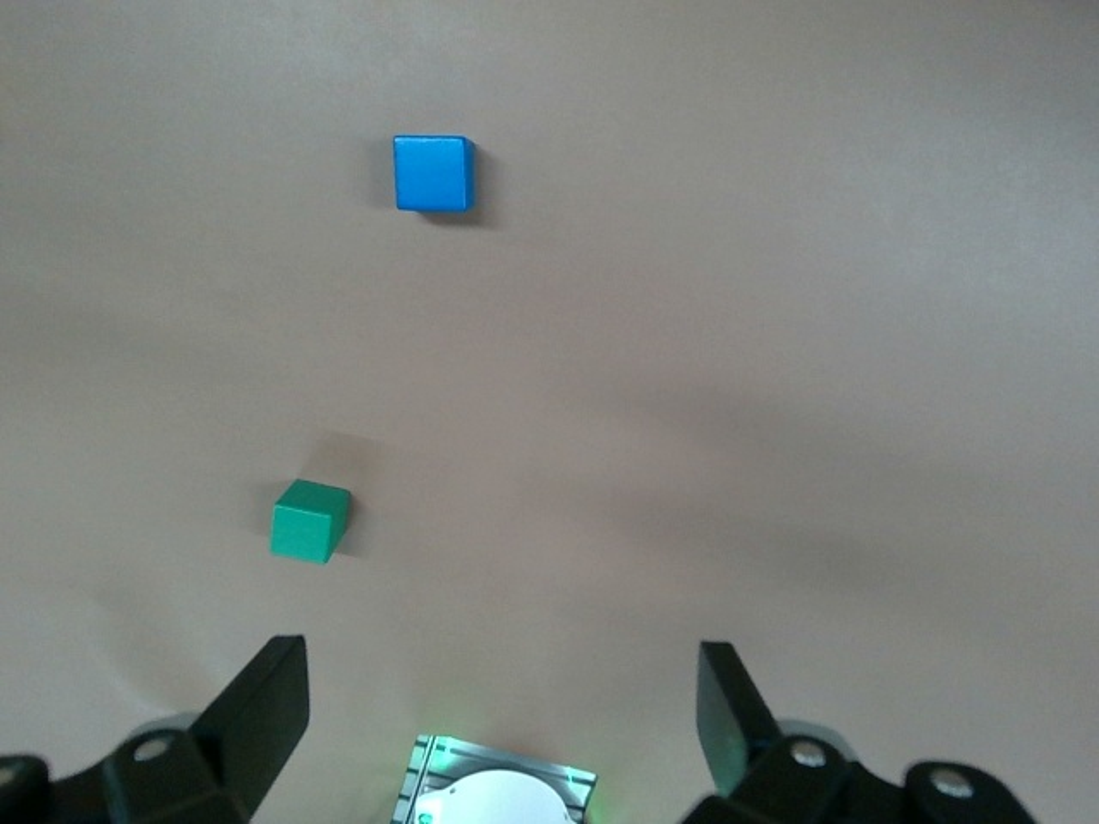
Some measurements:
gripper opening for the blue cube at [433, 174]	2.3 inches
